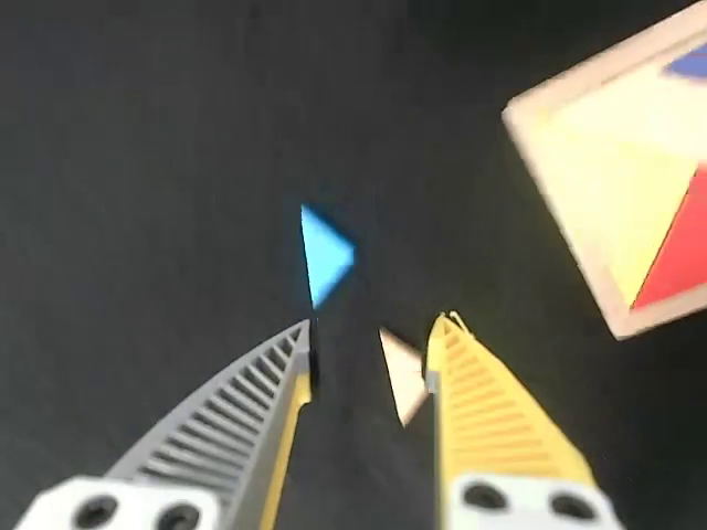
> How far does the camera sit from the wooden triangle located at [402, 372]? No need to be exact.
26 cm
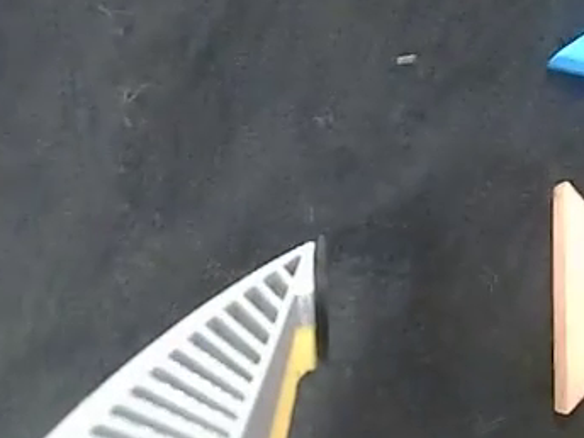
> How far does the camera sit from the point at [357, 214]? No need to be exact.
17 cm
